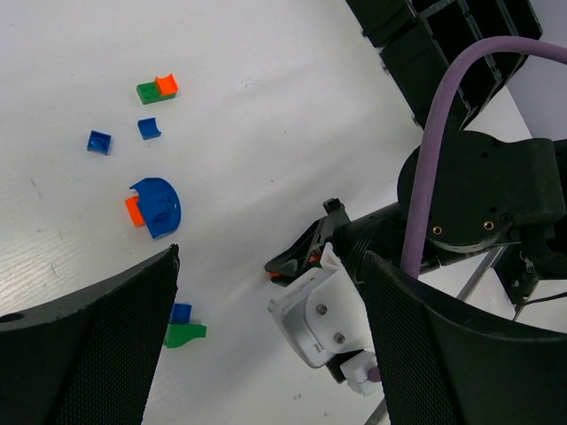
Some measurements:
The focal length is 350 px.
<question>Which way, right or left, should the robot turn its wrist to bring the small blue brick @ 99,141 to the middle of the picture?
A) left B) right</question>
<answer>A)</answer>
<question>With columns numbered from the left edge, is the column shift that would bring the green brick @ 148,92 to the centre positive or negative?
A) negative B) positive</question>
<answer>B)</answer>
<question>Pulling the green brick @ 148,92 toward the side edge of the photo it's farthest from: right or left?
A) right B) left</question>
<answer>A)</answer>
